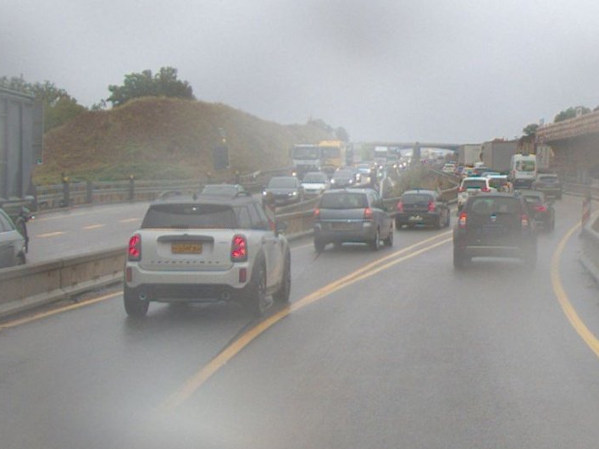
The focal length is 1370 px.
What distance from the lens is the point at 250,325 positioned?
17363 millimetres

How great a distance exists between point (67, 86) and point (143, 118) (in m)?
1.00

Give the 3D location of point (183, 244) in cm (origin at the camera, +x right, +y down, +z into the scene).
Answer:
(-143, 24, 1727)

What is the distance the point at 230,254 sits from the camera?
57.0 feet

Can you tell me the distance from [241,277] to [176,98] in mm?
2273

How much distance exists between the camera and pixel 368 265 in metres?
30.3

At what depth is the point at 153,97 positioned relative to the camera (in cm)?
1734

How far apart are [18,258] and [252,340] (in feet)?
20.4

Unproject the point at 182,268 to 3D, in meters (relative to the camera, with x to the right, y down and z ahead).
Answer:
(-1.44, 0.52, 17.30)

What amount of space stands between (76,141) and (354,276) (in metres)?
10.5

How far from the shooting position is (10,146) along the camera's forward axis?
31.4 meters

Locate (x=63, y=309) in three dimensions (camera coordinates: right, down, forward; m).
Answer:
(-3.23, 1.12, 19.37)

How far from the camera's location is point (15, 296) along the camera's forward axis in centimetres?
1862

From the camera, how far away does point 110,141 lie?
57.1 feet

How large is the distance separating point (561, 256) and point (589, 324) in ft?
2.78

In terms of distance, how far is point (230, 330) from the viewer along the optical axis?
17264 millimetres

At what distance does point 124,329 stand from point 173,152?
2.18 meters

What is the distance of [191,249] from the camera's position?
17.4m
